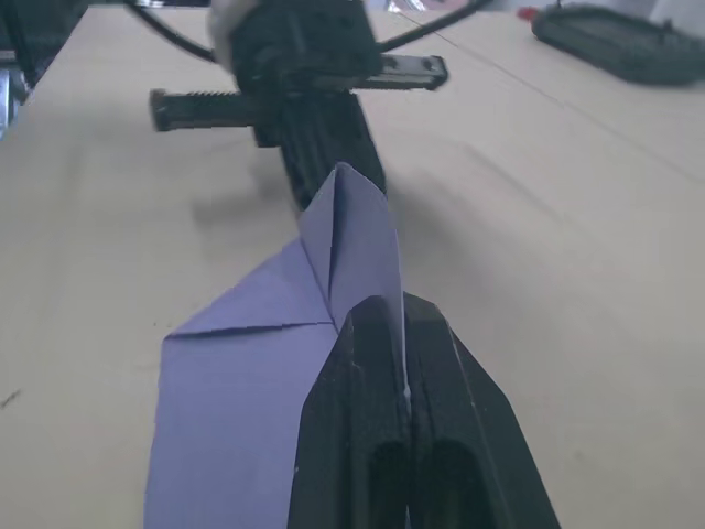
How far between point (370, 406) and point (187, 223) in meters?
0.159

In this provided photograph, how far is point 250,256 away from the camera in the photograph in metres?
0.182

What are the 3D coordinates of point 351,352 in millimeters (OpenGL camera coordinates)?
(0, -15, -71)

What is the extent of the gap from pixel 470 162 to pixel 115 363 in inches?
8.68

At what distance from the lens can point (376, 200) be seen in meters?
0.103

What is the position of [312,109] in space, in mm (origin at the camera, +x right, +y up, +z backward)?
(-16, 60, -170)

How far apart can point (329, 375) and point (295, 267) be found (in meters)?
0.100

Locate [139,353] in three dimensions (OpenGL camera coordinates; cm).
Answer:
(-7.1, -3.1, -14.3)

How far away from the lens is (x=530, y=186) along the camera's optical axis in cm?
25.7

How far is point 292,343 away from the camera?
0.139 metres

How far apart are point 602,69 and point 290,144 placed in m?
0.464

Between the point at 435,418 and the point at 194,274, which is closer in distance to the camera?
the point at 435,418

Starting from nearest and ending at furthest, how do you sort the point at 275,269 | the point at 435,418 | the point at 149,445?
the point at 435,418 < the point at 149,445 < the point at 275,269

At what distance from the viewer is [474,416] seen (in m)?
0.062

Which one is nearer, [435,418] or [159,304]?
[435,418]

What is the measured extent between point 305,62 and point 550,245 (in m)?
0.145

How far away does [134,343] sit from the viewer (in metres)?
0.146

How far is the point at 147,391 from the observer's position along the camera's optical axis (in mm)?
134

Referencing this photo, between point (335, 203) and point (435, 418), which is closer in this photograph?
point (435, 418)

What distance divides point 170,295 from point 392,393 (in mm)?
123

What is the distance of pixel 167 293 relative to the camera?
16.2cm

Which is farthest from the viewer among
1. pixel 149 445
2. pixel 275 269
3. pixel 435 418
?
pixel 275 269

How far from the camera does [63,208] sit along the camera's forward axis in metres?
0.196
